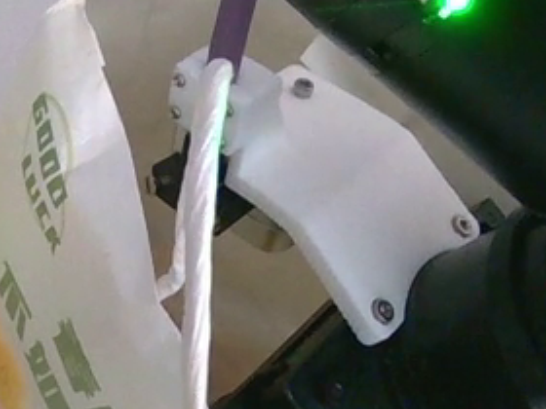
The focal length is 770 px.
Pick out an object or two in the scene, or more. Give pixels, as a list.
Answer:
- bag (20,341)

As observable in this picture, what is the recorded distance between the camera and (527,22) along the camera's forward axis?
10.1 centimetres

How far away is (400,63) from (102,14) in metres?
0.13

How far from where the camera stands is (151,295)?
15.8 cm

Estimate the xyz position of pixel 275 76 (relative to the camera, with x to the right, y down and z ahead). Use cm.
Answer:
(0.0, -3.2, 19.7)

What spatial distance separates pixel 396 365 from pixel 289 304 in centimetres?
16.4

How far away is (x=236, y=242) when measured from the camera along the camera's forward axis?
339 mm

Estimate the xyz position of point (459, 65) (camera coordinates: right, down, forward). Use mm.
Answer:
(25, -19, 108)

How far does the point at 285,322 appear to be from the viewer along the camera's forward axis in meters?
0.34

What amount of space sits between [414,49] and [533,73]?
16mm

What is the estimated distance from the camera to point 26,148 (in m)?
0.18

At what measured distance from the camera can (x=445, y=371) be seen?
0.547 ft

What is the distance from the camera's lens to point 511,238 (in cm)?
16.1

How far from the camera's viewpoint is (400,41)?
0.11m
